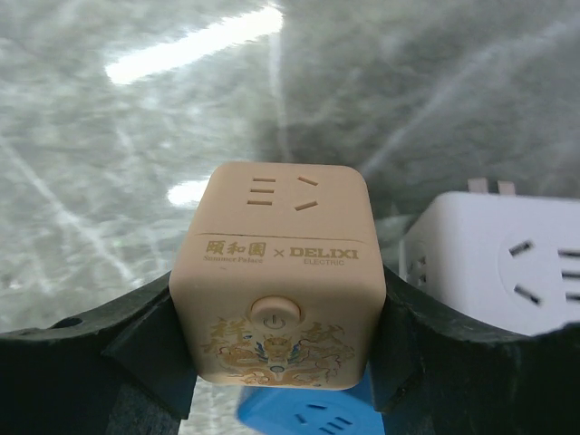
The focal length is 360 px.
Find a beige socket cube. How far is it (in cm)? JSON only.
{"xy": [276, 281], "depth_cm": 9.1}
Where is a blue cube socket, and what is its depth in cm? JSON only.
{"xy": [275, 411], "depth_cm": 15.6}
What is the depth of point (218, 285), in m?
0.09
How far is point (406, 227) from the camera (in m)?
0.17
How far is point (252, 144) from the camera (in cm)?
15.5
